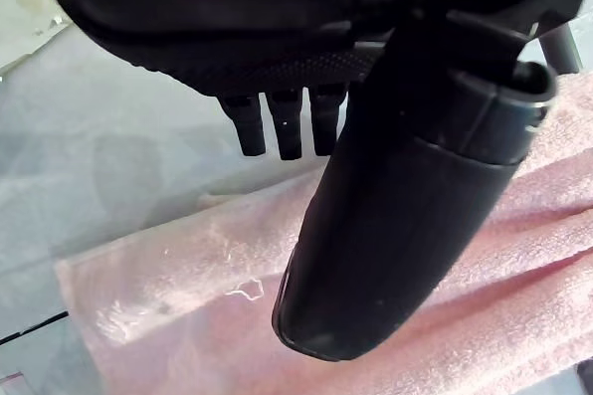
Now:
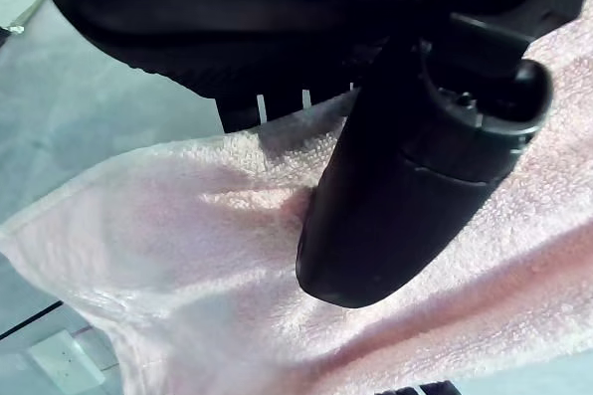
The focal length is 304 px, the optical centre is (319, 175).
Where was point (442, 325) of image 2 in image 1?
[365, 381]
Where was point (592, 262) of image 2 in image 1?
[468, 336]
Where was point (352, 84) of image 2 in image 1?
on the gripper
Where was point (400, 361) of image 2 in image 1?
out of view
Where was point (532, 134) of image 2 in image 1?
on the gripper
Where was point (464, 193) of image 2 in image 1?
on the gripper
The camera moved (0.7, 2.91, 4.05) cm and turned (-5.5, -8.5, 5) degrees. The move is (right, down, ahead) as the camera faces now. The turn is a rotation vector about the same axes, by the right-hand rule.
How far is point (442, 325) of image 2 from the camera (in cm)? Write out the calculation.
Same point in image 1: (365, 381)
Lens distortion: small
Without the rotation = (365, 381) rotated by (5.5, 8.5, -5) degrees = (425, 341)
Shift in x = 425 - 442 = -17 px
Pixels from centre = 425 - 319 = 106 px
Depth = (focal length * move right - pixels from centre * move ahead) / shift = (304 * 0.7 - 106 * 4.05) / (-17) = (212.8 - 429.3) / (-17) = -216.5 / (-17) = 12.7 cm
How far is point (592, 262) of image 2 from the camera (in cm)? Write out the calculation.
Same point in image 1: (468, 336)
Lens distortion: small
Without the rotation = (468, 336) rotated by (5.5, 8.5, -5) degrees = (534, 297)
Shift in x = 534 - 592 = -58 px
Pixels from centre = 534 - 319 = 215 px
Depth = (focal length * move right - pixels from centre * move ahead) / shift = (304 * 0.7 - 215 * 4.05) / (-58) = (212.8 - 870.75) / (-58) = -657.95 / (-58) = 11.3 cm
